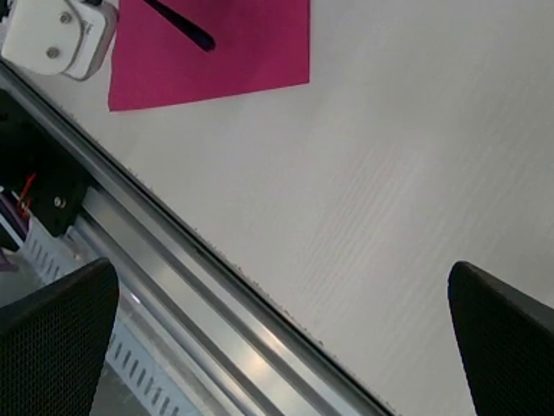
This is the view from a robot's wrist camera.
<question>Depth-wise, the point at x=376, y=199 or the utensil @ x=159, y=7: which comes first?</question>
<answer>The point at x=376, y=199.</answer>
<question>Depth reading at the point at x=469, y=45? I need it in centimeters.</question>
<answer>30.9 cm.</answer>
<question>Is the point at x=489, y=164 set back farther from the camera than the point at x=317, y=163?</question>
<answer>No.</answer>
